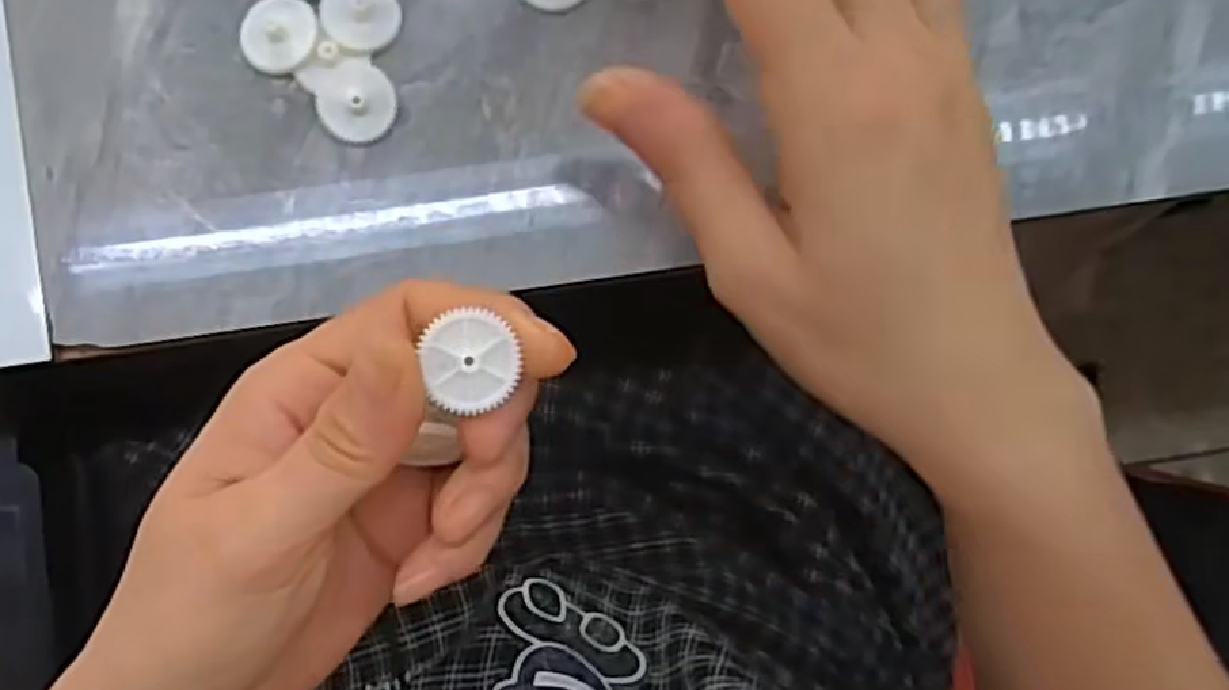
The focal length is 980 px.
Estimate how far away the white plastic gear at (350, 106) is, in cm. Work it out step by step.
Endpoints: (355, 57), (355, 145)
Real span: about 2.4 cm
Span in pixels = 145 - 57 = 88 px
Distance from the camera = focal length * real span / span in pixels = 980 * 2.4 / 88 = 26.7 cm
